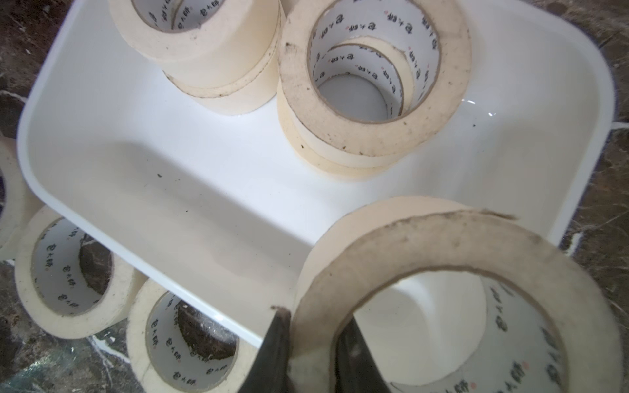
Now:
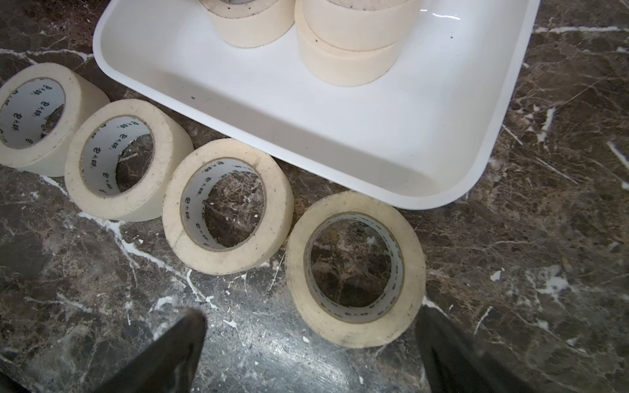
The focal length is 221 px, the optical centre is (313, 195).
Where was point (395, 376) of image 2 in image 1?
out of view
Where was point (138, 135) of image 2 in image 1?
hidden
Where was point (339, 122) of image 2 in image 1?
[329, 227]
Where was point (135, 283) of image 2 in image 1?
[109, 382]
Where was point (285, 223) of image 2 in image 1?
hidden
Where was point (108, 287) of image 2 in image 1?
[83, 383]
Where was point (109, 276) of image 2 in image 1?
[83, 373]
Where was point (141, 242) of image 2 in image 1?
[112, 340]
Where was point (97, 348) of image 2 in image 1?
out of view
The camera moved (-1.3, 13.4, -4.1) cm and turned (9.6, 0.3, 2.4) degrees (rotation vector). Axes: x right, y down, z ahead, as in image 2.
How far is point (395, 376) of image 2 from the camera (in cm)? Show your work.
Same point in image 1: out of view, so can't triangulate
Depth ≈ 19.1 cm
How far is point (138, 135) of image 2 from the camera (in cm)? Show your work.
Same point in image 1: hidden, so can't triangulate
Depth ≈ 25.7 cm
